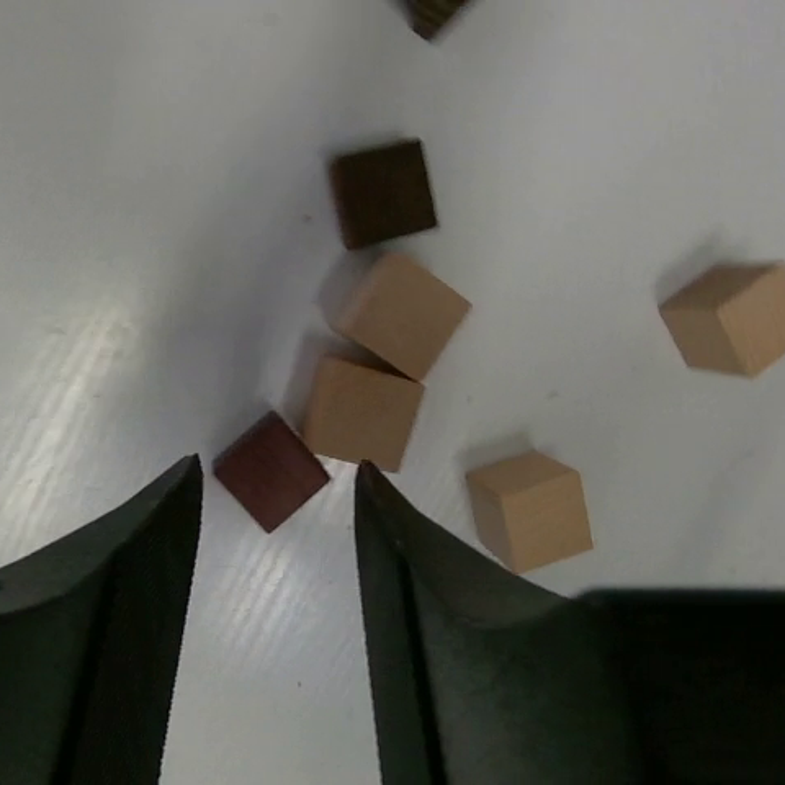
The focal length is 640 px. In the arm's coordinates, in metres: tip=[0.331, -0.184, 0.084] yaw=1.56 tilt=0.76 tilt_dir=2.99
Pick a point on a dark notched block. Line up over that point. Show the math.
Dark notched block: at (267, 470)
Where the gripper would land: (258, 424)
Gap right in the picture ≈ 0.003 m
Gap up in the picture ≈ -0.015 m
Picture right, in the arm's axes = (cos(yaw), sin(yaw)) = (cos(1.56), sin(1.56)) = (0.011, 1.000)
Picture up, in the arm's axes = (-sin(yaw), cos(yaw)) = (-1.000, 0.011)
Move = gap right * picture right + gap up * picture up = 0.003 * (0.011, 1.000) + (-0.015) * (-1.000, 0.011) = (0.015, 0.003) m
Target = tip + move = (0.331, -0.184) + (0.015, 0.003) = (0.346, -0.181) m
Distance to move = sqrt(0.015^2 + 0.003^2) = 0.015 m
Lined up to begin with (within 0.02 m)? 0.015 < 0.02, so yes
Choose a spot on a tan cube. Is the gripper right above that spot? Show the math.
Tan cube: at (740, 318)
Where the gripper would land: (258, 424)
Gap right in the picture ≈ 0.162 m
Gap up in the picture ≈ 0.037 m
Picture right, in the arm's axes = (cos(yaw), sin(yaw)) = (cos(1.56), sin(1.56)) = (0.011, 1.000)
Picture up, in the arm's axes = (-sin(yaw), cos(yaw)) = (-1.000, 0.011)
Move = gap right * picture right + gap up * picture up = 0.162 * (0.011, 1.000) + 0.037 * (-1.000, 0.011) = (-0.035, 0.162) m
Target = tip + move = (0.331, -0.184) + (-0.035, 0.162) = (0.296, -0.022) m
Distance to move = sqrt((-0.035)^2 + 0.162^2) = 0.166 m
Lined up (within 0.02 m)? 0.166 >= 0.02, so no
